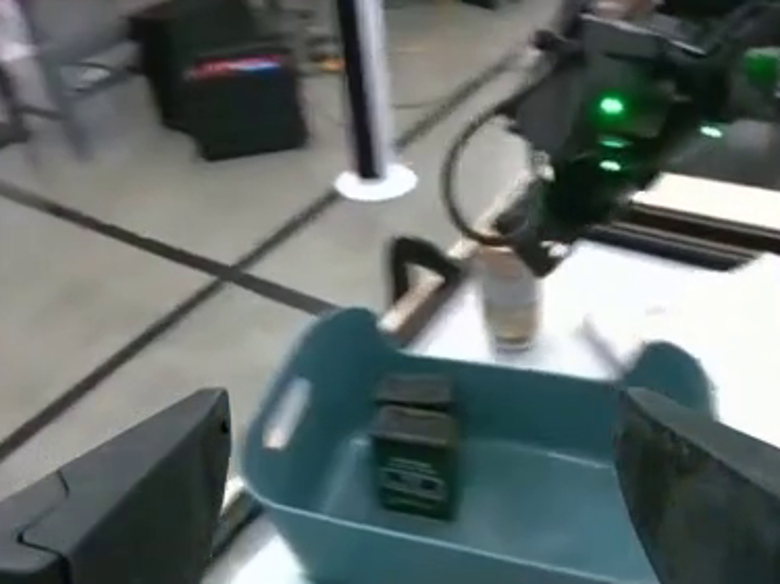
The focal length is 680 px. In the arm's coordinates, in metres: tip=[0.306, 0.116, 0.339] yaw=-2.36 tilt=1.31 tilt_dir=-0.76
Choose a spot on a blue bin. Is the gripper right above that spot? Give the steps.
Blue bin: at (525, 576)
Where the gripper would land: below the picture
Error right in the picture ≈ 0.037 m
Error up in the picture ≈ 0.121 m
Picture right, in the arm's axes = (cos(yaw), sin(yaw)) = (cos(-2.36), sin(-2.36)) = (-0.710, -0.704)
Picture up, in the arm's axes = (-sin(yaw), cos(yaw)) = (0.704, -0.710)
Move = error right × picture right + error up × picture up = 0.037 × (-0.710, -0.704) + 0.121 × (0.704, -0.710) = (0.059, -0.112) m
New position = tip + move = (0.306, 0.116) + (0.059, -0.112) = (0.365, 0.004) m
Distance to move = √(0.059² + (-0.112)²) = 0.127 m
Lined up (within 0.02 m)? 0.127 ≥ 0.02, so no
